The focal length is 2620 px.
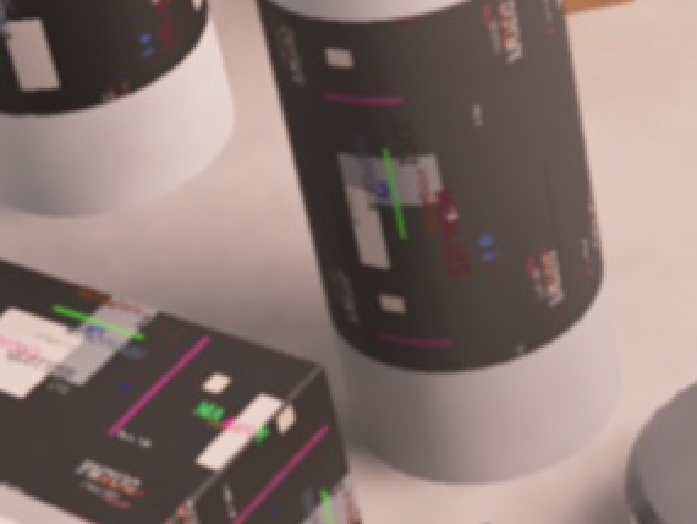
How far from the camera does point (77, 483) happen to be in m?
0.639

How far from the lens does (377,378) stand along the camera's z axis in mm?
698

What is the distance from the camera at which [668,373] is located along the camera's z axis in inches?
28.75

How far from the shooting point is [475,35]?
625 mm

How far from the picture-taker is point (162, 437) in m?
0.647

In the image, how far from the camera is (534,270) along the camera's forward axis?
0.671m
